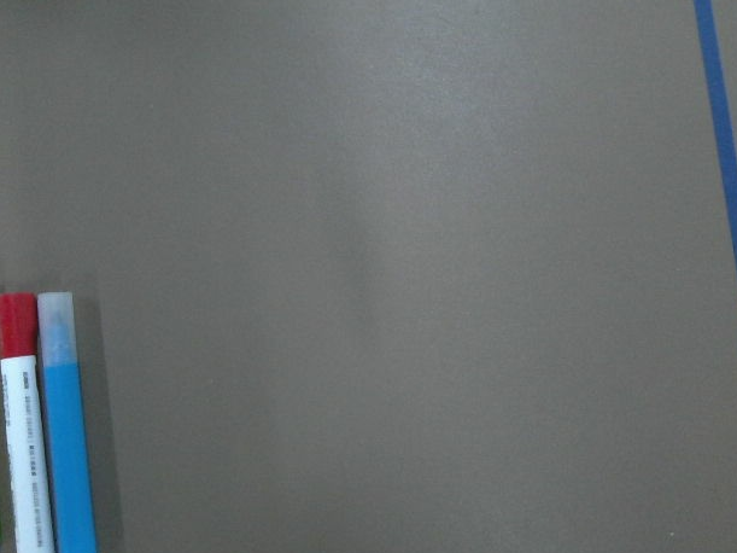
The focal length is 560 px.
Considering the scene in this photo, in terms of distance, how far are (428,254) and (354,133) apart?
0.08 meters

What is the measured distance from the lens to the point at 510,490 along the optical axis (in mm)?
282

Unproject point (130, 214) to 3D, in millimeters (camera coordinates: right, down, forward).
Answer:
(-123, -32, 287)

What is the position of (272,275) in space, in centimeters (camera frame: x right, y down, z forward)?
(-5.0, 0.0, 28.8)

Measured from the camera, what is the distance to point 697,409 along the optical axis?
0.955ft

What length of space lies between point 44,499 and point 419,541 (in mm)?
182

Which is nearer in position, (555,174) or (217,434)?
(217,434)

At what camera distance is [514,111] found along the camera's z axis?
303 millimetres

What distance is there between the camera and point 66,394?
26.7 cm

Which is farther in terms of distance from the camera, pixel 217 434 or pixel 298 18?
pixel 298 18

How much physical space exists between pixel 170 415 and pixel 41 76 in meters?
0.19

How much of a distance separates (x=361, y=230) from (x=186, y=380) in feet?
0.39

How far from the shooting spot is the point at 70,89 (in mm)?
292

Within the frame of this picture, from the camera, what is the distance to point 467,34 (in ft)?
1.00

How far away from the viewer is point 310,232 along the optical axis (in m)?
0.29

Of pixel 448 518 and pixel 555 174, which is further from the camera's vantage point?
pixel 555 174

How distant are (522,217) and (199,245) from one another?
171 millimetres

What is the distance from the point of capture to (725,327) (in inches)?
11.68

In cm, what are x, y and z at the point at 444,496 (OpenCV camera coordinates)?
(3.8, 11.1, 28.0)

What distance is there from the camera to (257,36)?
0.984 ft

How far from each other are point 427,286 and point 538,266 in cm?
6.0
